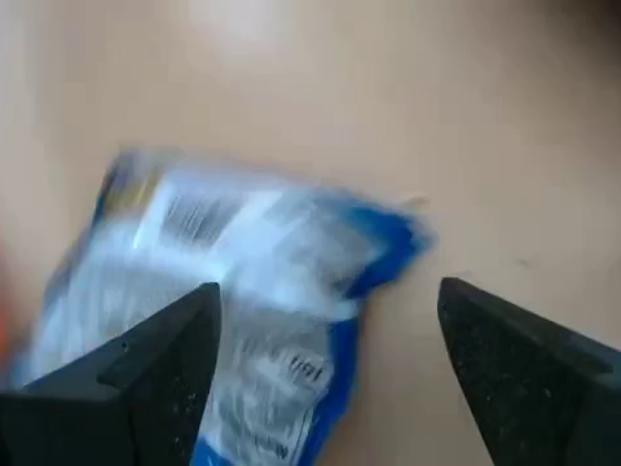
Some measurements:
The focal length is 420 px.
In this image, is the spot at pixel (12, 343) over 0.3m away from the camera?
No.
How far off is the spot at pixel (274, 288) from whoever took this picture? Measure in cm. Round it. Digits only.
14
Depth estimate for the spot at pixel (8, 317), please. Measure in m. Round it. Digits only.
0.17
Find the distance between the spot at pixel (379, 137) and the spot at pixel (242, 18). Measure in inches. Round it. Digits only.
4
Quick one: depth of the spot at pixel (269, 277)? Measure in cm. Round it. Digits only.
14
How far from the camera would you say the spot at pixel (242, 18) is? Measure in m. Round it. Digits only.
0.21
